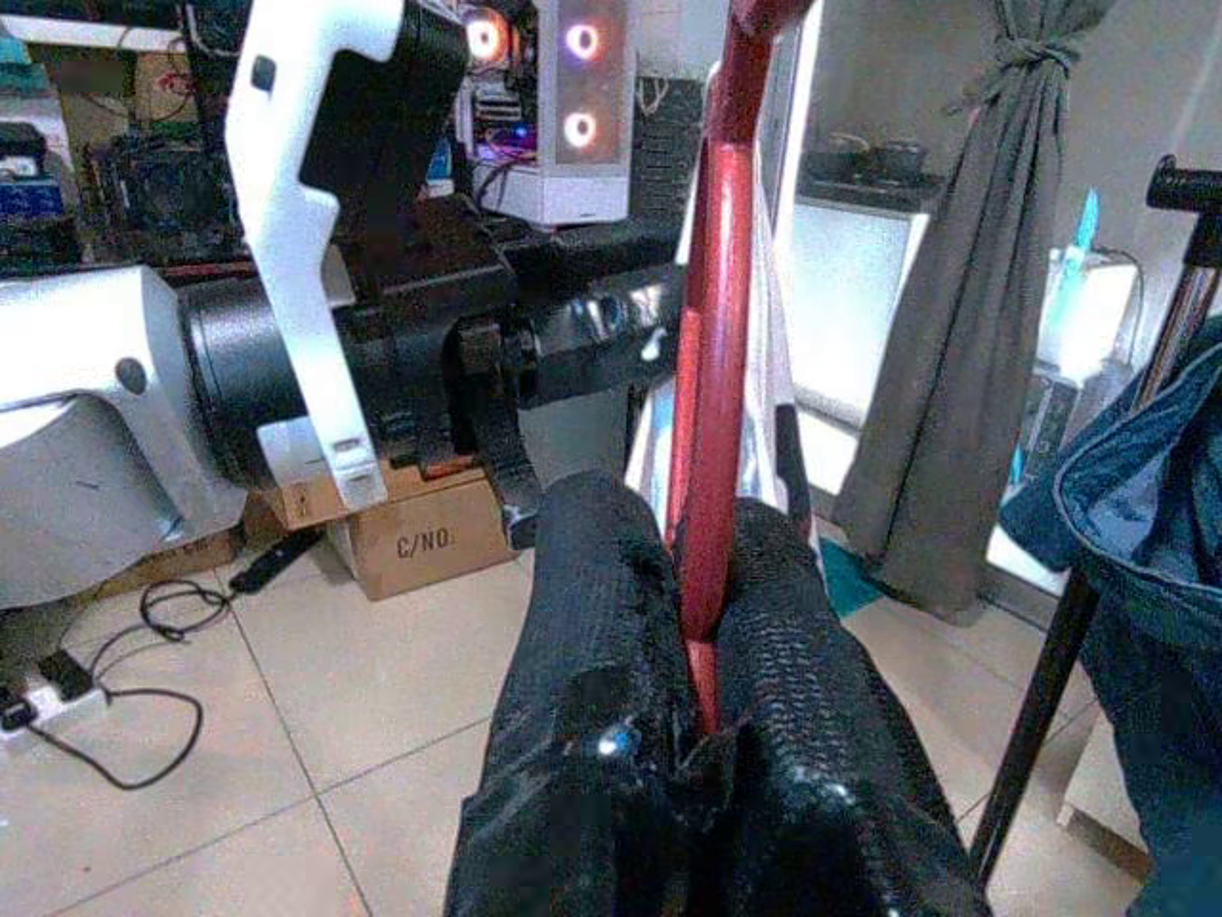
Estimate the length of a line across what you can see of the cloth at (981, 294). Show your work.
Physical size ≈ 19.6 cm
Opposite edges: (910, 276), (1040, 310)
Size in the image = √((1040 - 910)² + (310 - 276)²) = 134 px
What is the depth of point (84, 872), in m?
0.950
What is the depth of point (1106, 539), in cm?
51.1
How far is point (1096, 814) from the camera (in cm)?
103.5
